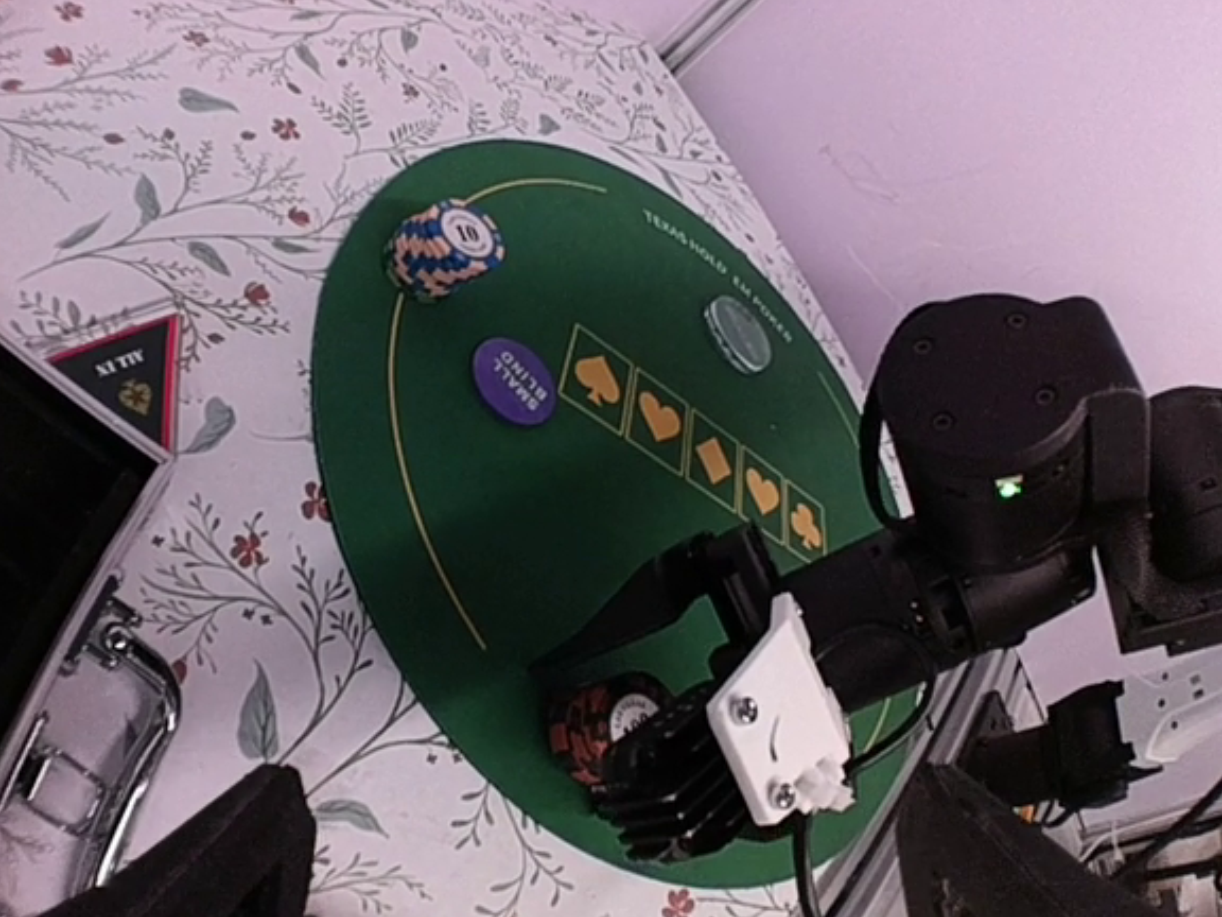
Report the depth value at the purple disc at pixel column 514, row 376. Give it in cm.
34.2 cm
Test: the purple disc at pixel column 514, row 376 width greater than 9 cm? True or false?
false
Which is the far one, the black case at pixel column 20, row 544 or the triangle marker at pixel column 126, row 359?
the triangle marker
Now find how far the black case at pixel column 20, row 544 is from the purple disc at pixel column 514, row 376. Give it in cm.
23.0 cm
